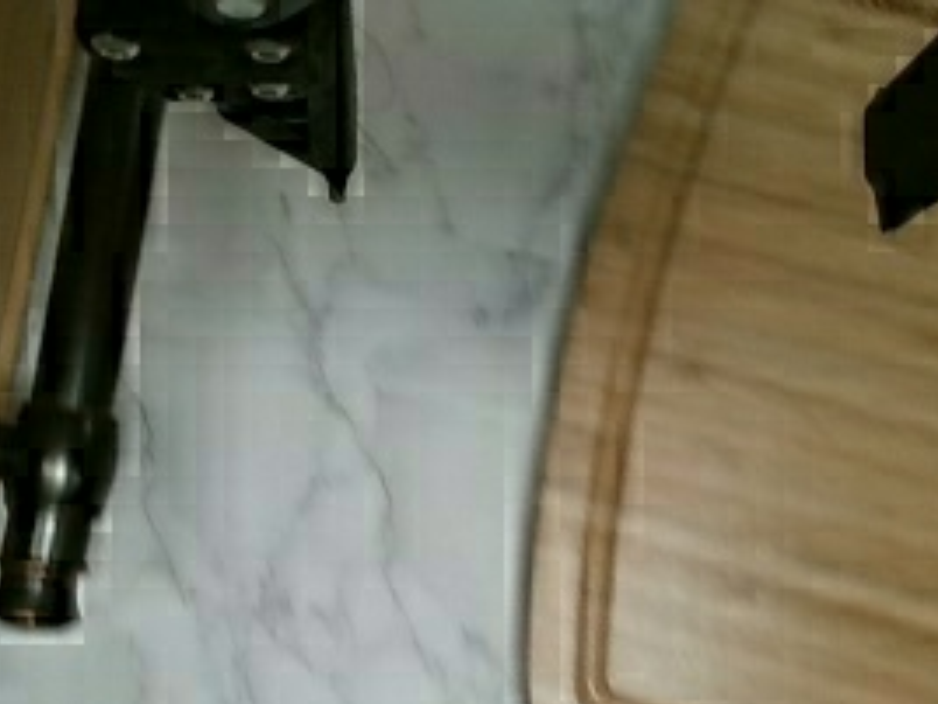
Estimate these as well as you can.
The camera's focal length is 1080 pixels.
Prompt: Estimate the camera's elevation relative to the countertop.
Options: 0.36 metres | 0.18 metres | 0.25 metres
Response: 0.36 metres

